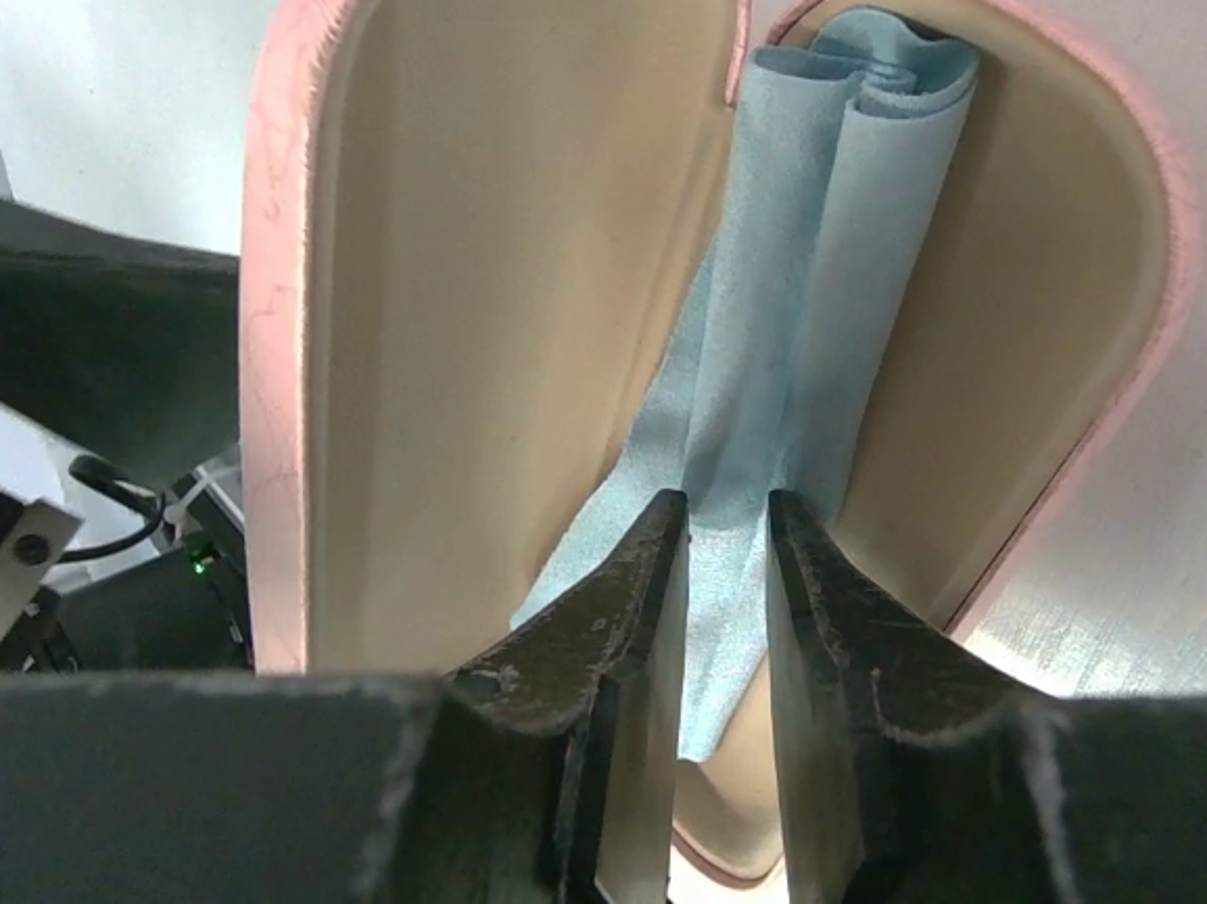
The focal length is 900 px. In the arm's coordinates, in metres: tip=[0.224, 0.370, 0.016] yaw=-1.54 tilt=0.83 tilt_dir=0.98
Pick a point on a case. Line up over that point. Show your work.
Case: at (491, 111)
Spot straight below the gripper: (725, 506)
Offset right in the image ≈ -0.007 m
Offset up in the image ≈ 0.066 m
Image right, in the arm's axes = (cos(yaw), sin(yaw)) = (cos(-1.54), sin(-1.54)) = (0.031, -1.000)
Image up, in the arm's axes = (-sin(yaw), cos(yaw)) = (1.000, 0.031)
Move = offset right × image right + offset up × image up = -0.007 × (0.031, -1.000) + 0.066 × (1.000, 0.031) = (0.066, 0.009) m
Goal = tip + move = (0.224, 0.370) + (0.066, 0.009) = (0.290, 0.379) m
Length of the move = √(0.066² + 0.009²) = 0.067 m
Lined up before the move (within 0.02 m)? 0.067 ≥ 0.02, so no
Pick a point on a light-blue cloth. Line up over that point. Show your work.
Light-blue cloth: at (855, 101)
Spot straight below the gripper: (725, 506)
Offset right in the image ≈ 0.025 m
Offset up in the image ≈ 0.067 m
Image right, in the arm's axes = (cos(yaw), sin(yaw)) = (cos(-1.54), sin(-1.54)) = (0.031, -1.000)
Image up, in the arm's axes = (-sin(yaw), cos(yaw)) = (1.000, 0.031)
Move = offset right × image right + offset up × image up = 0.025 × (0.031, -1.000) + 0.067 × (1.000, 0.031) = (0.068, -0.023) m
Goal = tip + move = (0.224, 0.370) + (0.068, -0.023) = (0.292, 0.347) m
Length of the move = √(0.068² + (-0.023)²) = 0.072 m
Lined up before the move (within 0.02 m)? 0.072 ≥ 0.02, so no
